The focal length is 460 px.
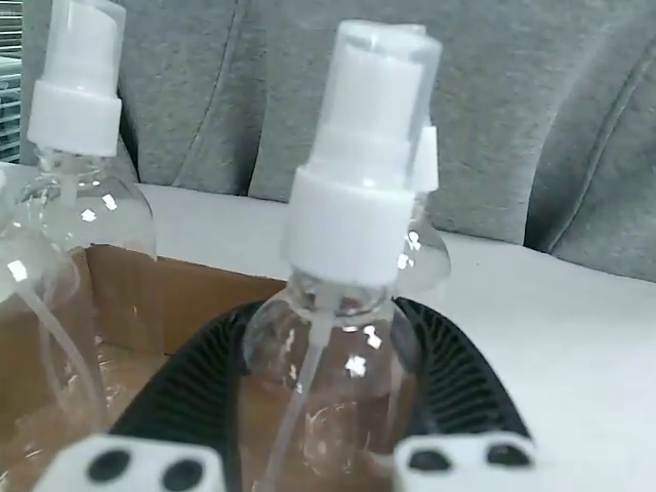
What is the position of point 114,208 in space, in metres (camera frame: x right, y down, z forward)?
(-0.075, -0.013, 0.156)

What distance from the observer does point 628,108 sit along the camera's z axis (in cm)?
32.5

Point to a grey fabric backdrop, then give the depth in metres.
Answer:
(533, 123), 0.339 metres

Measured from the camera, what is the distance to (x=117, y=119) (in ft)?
0.482

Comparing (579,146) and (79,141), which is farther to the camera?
(579,146)

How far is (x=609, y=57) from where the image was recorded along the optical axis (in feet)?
1.030

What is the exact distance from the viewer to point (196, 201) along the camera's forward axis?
39.2 centimetres

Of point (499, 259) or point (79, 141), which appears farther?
point (499, 259)

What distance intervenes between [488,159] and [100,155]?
0.902 ft

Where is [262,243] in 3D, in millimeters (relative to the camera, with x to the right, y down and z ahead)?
(-55, -2, 341)

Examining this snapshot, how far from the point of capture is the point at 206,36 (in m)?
0.365

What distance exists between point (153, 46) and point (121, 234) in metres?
0.276

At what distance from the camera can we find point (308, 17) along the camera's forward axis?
1.075 ft

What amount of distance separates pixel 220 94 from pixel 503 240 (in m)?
0.264

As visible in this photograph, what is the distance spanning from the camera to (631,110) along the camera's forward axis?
1.065 feet

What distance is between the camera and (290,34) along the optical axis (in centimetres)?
33.8

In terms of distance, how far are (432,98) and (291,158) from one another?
11.9cm
